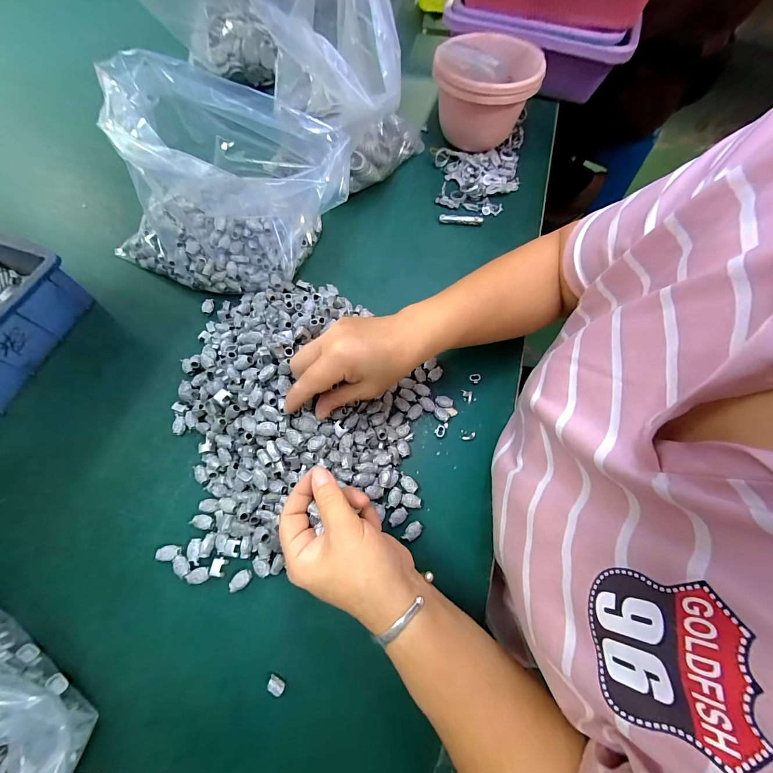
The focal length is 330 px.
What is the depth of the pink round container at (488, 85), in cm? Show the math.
Opposite edges: (488, 32), (488, 150)
True size: about 17.4 cm
Apparent size = 150 - 32 = 118 px
Distance from the camera = focal length * true size / apparent size = 330 * 17.4 / 118 = 48.7 cm
